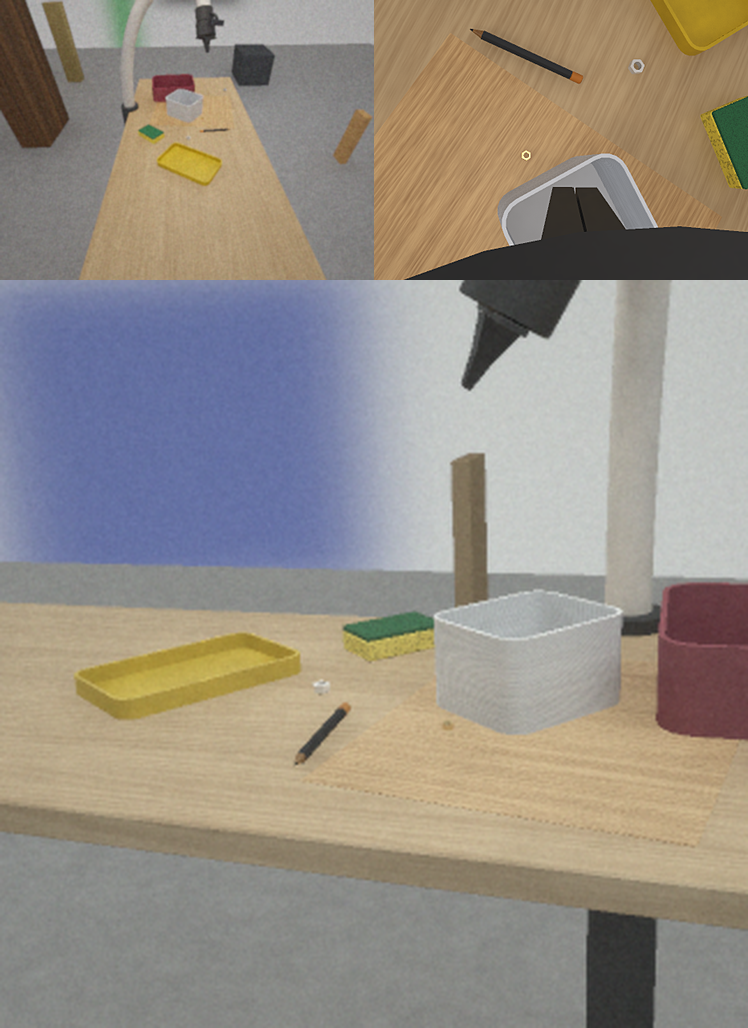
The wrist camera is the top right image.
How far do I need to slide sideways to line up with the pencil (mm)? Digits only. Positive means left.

+25

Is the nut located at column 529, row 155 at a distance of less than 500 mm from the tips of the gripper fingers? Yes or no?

yes

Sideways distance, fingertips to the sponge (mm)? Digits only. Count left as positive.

-215

